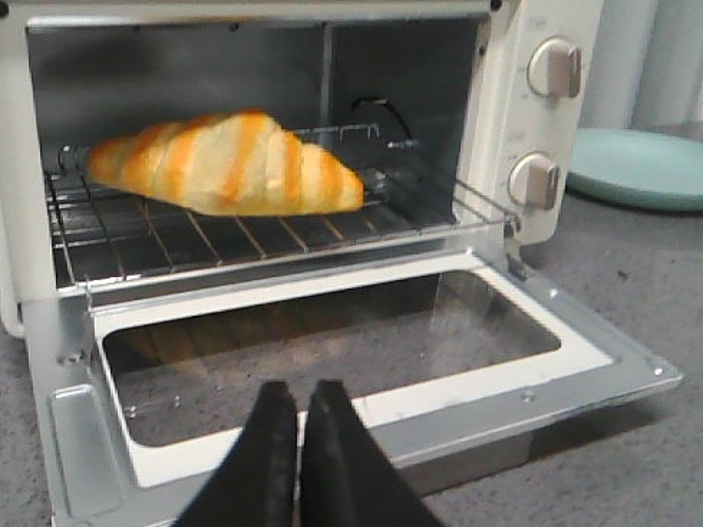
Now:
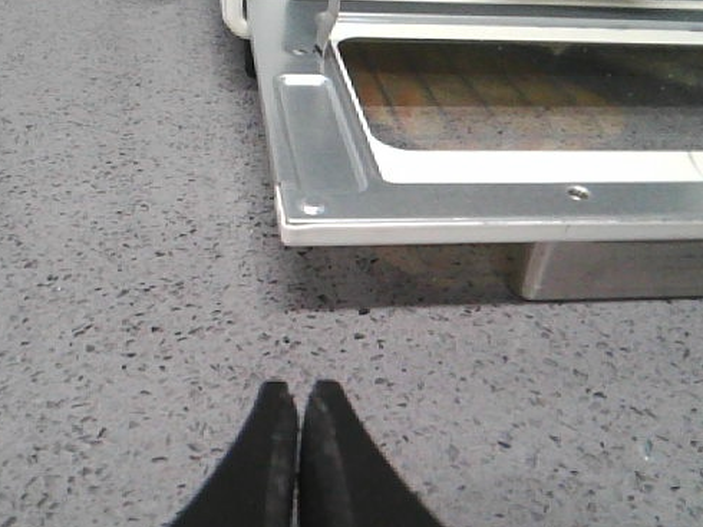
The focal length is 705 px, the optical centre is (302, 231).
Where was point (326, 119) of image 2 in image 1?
[93, 431]
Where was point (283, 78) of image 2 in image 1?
[54, 394]
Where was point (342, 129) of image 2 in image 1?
[105, 439]
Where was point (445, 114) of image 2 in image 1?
[205, 363]
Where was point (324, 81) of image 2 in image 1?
[89, 389]
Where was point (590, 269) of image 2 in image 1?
hidden
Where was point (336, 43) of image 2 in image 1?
[101, 340]
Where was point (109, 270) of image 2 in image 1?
out of view
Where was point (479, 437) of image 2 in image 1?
out of view
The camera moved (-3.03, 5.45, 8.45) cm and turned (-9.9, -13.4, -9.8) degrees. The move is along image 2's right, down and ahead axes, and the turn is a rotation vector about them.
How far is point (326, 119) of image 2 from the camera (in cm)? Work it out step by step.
Match in image 1: (93, 431)
Lens distortion: small
Corrected for the turn = (93, 431) rotated by (9.9, 13.4, 9.8) degrees = (248, 277)
Parallax in y = 277 − 119 = 158 px
Pixels from centre = 277 − 231 = 46 px
Depth = (focal length × move down − pixels from centre × move ahead) ÷ parallax = (705 × 5.45 − 46 × 8.45) ÷ 158 = (3842.25 − 388.7) ÷ 158 = 3453.55 ÷ 158 = 21.9 cm
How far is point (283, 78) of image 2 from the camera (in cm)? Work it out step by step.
Match in image 1: (54, 394)
Lens distortion: small
Corrected for the turn = (54, 394) rotated by (9.9, 13.4, 9.8) degrees = (219, 237)
Parallax in y = 237 − 78 = 159 px
Pixels from centre = 237 − 231 = 6 px
Depth = (focal length × move down − pixels from centre × move ahead) ÷ parallax = (705 × 5.45 − 6 × 8.45) ÷ 159 = (3842.25 − 50.7) ÷ 159 = 3791.55 ÷ 159 = 23.8 cm
